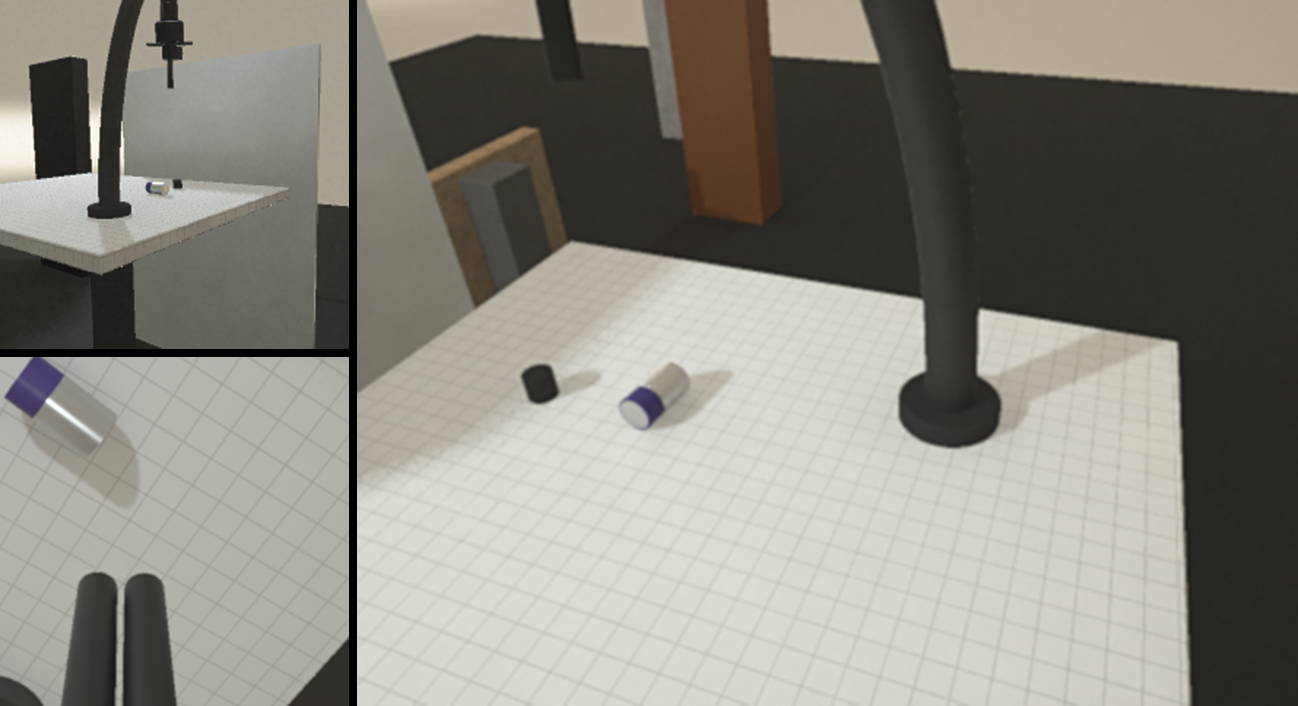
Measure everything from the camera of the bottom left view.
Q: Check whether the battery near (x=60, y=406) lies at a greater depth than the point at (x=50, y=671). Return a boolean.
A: false
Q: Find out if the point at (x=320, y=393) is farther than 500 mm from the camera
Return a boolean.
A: false
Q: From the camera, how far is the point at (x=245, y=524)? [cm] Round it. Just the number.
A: 41
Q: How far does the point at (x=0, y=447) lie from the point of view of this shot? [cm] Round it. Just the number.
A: 38
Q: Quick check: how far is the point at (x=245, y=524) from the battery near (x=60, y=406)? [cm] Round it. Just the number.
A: 15
